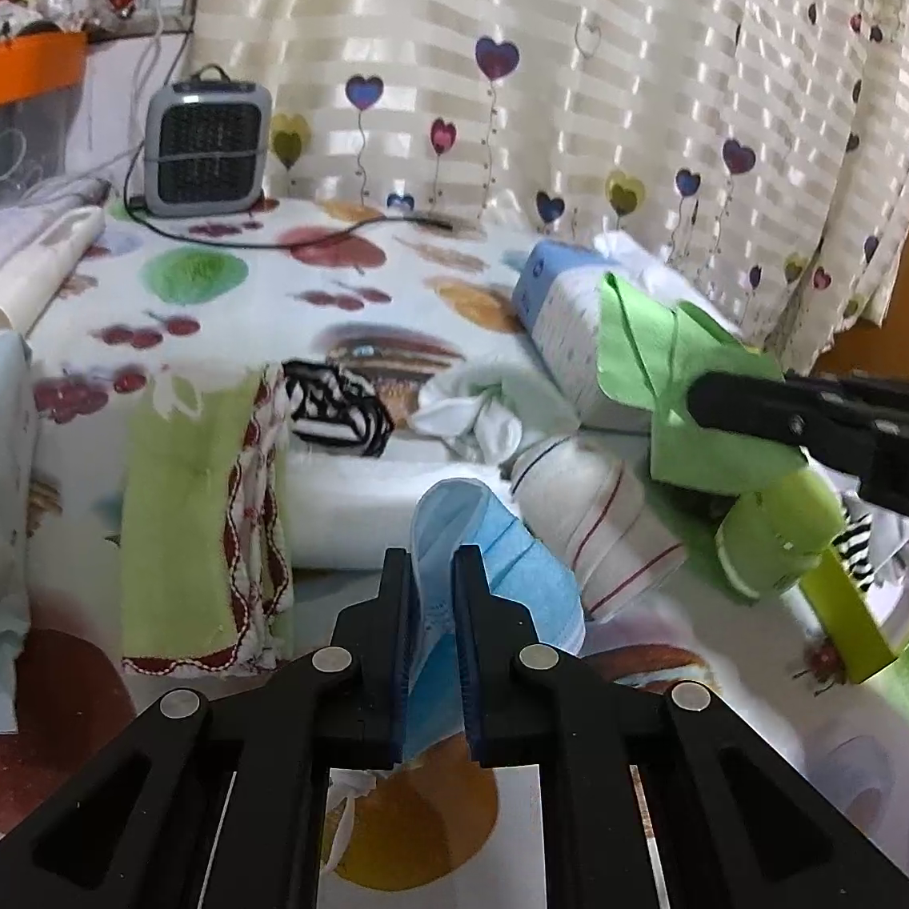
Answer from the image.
Prompt: From where the camera stands, is the towel at pixel column 208, row 592 or the small heater at pixel column 208, row 130 closer?
Response: the towel

Prompt: Tell me how wide the white cloth at pixel column 488, row 412 is. A rough figure will do.
Response: 60 mm

Prompt: dist the small heater at pixel column 208, row 130 to the white cloth at pixel column 488, row 412? A rough figure will do.
Response: 369 mm

